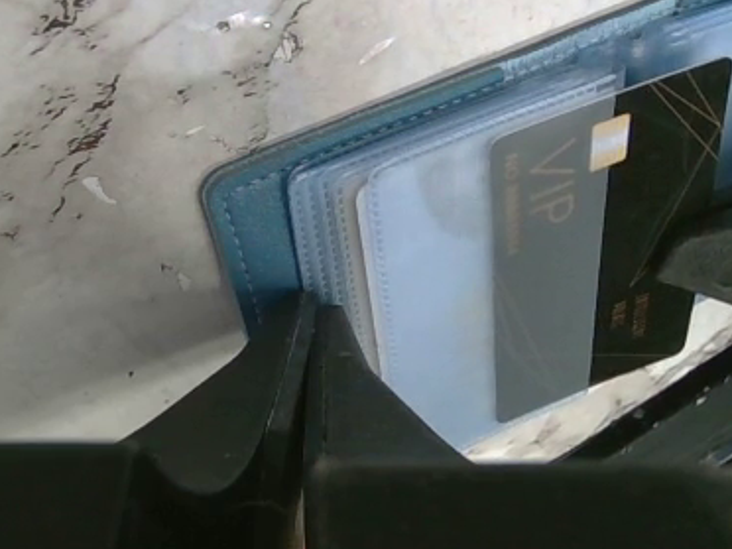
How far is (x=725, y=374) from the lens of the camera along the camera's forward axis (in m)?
0.30

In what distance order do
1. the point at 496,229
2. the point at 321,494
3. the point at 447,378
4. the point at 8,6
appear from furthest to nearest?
the point at 447,378 → the point at 496,229 → the point at 8,6 → the point at 321,494

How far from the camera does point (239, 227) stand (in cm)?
13.0

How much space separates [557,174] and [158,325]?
3.18 inches

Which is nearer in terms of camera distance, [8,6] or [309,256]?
[8,6]

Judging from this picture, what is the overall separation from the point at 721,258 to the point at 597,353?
0.04 metres

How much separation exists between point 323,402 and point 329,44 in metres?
0.06

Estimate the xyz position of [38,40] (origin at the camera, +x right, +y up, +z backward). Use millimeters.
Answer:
(-43, 31, -98)

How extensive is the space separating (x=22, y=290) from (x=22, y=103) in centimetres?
3.2

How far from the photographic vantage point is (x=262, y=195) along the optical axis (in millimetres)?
128

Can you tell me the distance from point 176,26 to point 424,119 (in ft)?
0.16

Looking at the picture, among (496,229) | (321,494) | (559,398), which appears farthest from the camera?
(559,398)

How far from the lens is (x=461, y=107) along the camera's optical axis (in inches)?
5.41

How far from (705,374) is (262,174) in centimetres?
23.1

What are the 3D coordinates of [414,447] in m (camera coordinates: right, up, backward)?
(0.005, -0.018, -0.081)

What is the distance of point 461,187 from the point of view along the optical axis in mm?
141

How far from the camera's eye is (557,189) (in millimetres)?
153

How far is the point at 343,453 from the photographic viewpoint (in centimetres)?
7.8

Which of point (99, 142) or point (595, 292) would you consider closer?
point (99, 142)

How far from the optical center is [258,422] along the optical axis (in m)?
0.09

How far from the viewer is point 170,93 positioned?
4.41 inches

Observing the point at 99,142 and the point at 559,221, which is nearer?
the point at 99,142

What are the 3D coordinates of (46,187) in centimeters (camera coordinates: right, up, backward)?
(-4.7, 1.3, -11.1)
